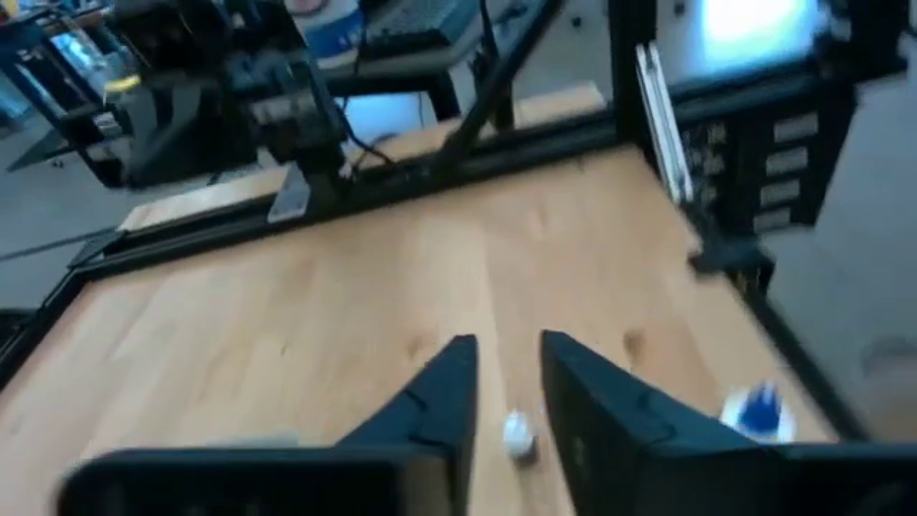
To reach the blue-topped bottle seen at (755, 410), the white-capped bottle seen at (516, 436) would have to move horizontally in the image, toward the right.
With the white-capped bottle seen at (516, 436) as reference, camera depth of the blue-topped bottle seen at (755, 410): closer.
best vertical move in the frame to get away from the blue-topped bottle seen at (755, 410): up
